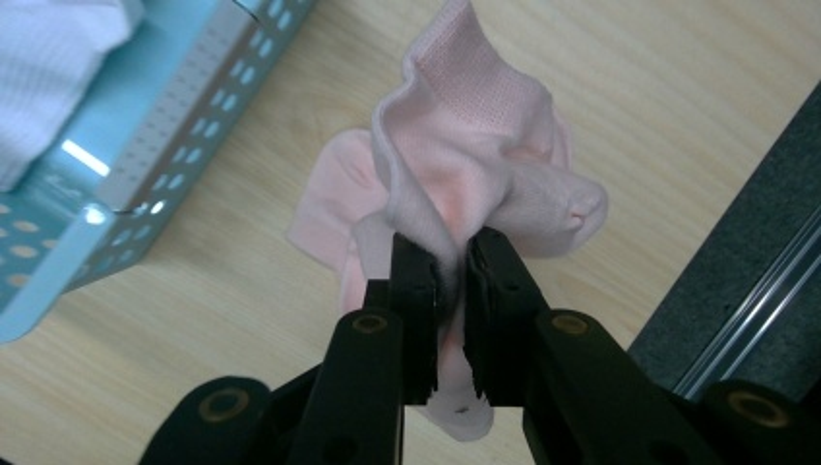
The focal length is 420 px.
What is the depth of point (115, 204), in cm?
13.8
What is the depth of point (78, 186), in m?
0.214
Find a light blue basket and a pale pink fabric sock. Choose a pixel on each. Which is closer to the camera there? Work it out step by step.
Light blue basket: pixel (90, 208), depth ~ 13.8 cm
Pale pink fabric sock: pixel (459, 169), depth ~ 11.0 cm
Comparison: 11.0 < 13.8
Answer: pale pink fabric sock
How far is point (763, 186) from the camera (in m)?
0.874
